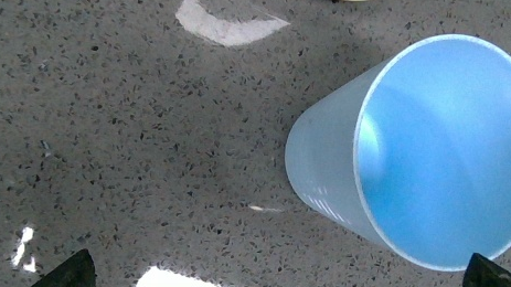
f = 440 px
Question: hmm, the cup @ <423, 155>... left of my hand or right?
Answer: Right

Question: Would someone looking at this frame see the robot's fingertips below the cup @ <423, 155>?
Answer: Yes

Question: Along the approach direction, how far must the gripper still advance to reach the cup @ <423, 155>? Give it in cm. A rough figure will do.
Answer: 10 centimeters

